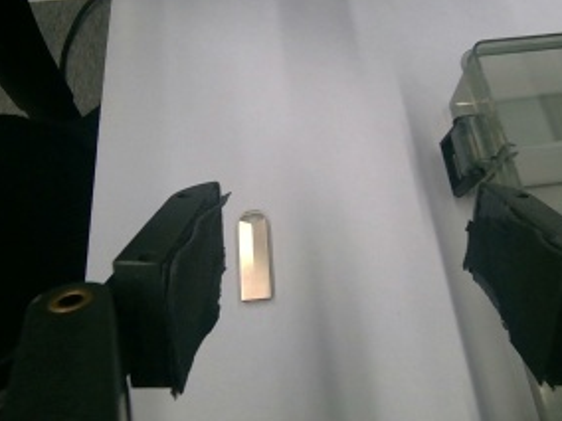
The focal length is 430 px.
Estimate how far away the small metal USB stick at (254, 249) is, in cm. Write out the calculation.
Real size ~ 3.8 cm
Edge pixels: (252, 210), (257, 299)
Size in pixels = sqrt((257 - 252)**2 + (299 - 210)**2) = 89 px
Distance = focal length * real size / size in pixels = 430 * 3.8 / 89 = 18.4 cm
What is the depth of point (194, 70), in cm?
21.9
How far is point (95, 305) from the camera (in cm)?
6.6
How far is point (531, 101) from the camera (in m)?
0.208
